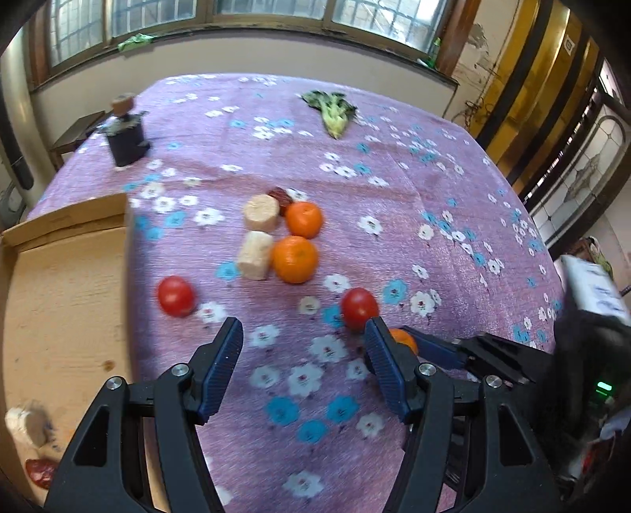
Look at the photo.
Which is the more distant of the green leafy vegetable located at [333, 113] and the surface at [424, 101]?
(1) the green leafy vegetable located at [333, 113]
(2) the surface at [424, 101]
(2) the surface at [424, 101]
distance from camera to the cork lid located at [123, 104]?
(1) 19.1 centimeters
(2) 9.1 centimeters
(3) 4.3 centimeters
(1) 19.1 centimeters
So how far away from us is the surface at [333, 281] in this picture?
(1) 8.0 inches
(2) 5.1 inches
(1) 8.0 inches
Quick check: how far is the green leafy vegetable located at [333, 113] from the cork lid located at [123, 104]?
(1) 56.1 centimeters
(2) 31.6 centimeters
(2) 31.6 centimeters
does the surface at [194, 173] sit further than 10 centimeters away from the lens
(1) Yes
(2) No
(1) Yes
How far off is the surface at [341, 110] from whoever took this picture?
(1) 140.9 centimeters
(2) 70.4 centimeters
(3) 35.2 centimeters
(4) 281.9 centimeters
(3) 35.2 centimeters
